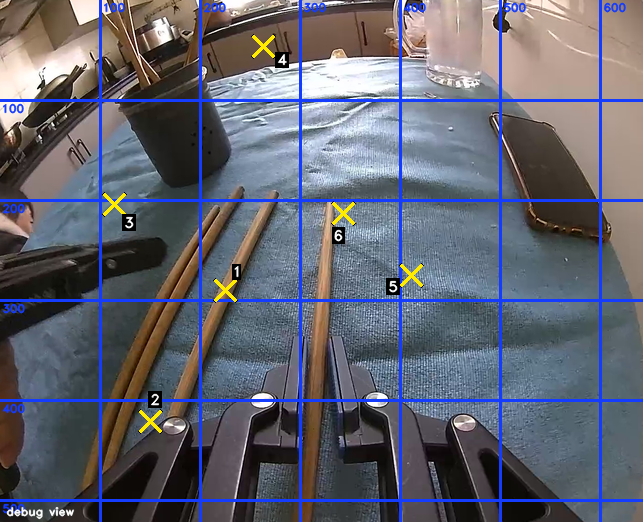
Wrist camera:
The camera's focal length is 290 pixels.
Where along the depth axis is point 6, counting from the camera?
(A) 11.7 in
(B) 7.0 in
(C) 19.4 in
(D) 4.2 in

(B) 7.0 in

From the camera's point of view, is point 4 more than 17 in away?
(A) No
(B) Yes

(B) Yes

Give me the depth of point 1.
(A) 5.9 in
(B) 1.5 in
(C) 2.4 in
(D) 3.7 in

(A) 5.9 in

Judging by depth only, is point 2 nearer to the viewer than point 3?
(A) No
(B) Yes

(B) Yes

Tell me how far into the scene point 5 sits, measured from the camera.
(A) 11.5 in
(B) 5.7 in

(B) 5.7 in

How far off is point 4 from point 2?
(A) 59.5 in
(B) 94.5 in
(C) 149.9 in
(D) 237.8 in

(A) 59.5 in

